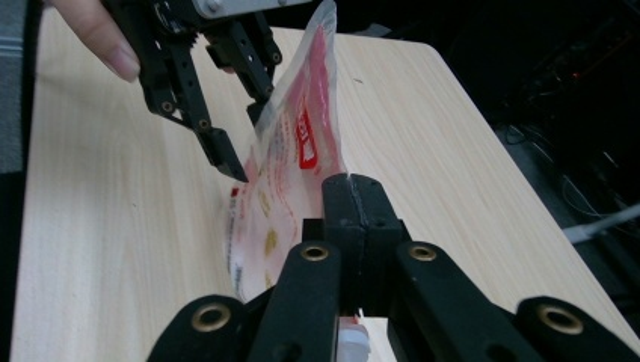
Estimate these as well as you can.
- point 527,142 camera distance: 170.6 cm
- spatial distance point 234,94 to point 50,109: 17.8 cm
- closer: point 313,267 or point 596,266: point 313,267
